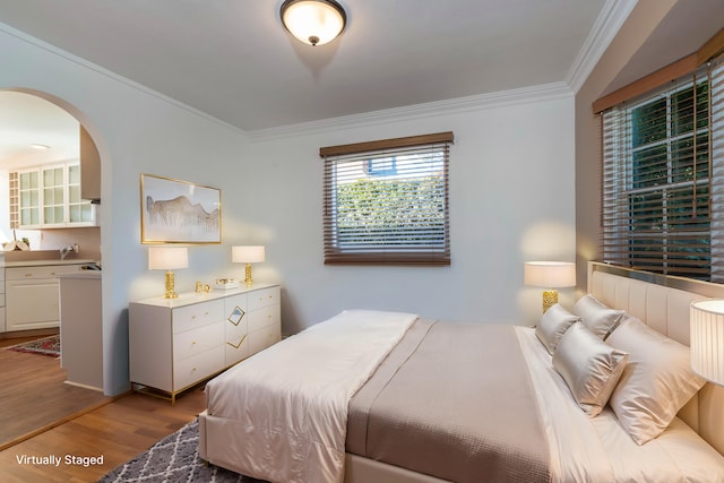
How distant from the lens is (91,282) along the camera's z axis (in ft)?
9.30

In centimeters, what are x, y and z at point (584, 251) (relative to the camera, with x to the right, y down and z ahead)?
(188, 9, 276)

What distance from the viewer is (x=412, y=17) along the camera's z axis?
6.77ft

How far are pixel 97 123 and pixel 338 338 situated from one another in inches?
102

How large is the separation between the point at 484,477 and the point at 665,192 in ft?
6.09

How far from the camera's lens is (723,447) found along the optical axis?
1148 mm

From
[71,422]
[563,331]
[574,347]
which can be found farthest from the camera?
[71,422]

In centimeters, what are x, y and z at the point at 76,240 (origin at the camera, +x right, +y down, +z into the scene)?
(-472, -2, 539)

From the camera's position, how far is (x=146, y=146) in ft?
9.87

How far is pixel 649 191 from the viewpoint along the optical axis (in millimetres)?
2027

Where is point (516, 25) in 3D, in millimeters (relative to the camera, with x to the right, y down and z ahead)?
(1021, -1428, 2154)

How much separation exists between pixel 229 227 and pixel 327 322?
206 cm

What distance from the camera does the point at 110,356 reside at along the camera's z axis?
2711 millimetres

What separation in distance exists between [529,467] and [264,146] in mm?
4125

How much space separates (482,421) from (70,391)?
3.37m

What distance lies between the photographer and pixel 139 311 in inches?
107

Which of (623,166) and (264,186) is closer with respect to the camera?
(623,166)

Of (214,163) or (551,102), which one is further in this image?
(214,163)

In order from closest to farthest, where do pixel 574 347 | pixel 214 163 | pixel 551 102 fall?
1. pixel 574 347
2. pixel 551 102
3. pixel 214 163

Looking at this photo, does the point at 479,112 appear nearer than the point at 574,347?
No

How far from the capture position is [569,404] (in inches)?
56.6

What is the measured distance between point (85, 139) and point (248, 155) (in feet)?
5.39

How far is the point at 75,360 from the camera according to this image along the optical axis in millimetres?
2926
